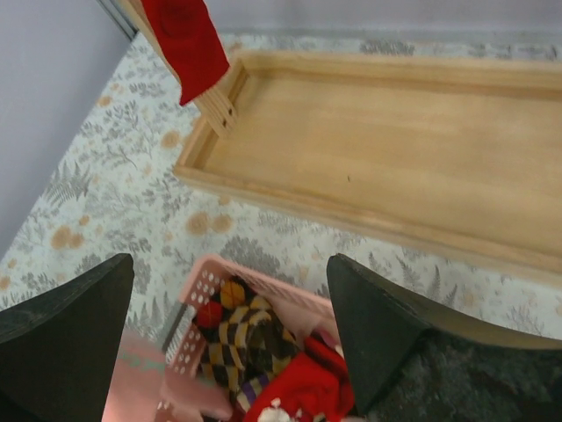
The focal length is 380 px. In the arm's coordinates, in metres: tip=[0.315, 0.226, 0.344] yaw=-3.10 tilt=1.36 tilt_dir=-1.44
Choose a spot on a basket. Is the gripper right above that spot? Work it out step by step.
Basket: pixel (301, 320)
Going straight down, the gripper lands at: (351, 354)
Error right in the image ~ -0.052 m
Error up in the image ~ 0.041 m
Image right, in the arm's axes = (cos(yaw), sin(yaw)) = (cos(-3.10), sin(-3.10)) = (-0.999, -0.042)
Image up, in the arm's axes = (-sin(yaw), cos(yaw)) = (0.042, -0.999)
Move = error right * image right + error up * image up = -0.052 * (-0.999, -0.042) + 0.041 * (0.042, -0.999) = (0.054, -0.039) m
Goal = tip + move = (0.315, 0.226) + (0.054, -0.039) = (0.369, 0.187) m
Length of the move = sqrt(0.054**2 + (-0.039)**2) = 0.067 m
Lined up (within 0.02 m)? 0.067 >= 0.02, so no
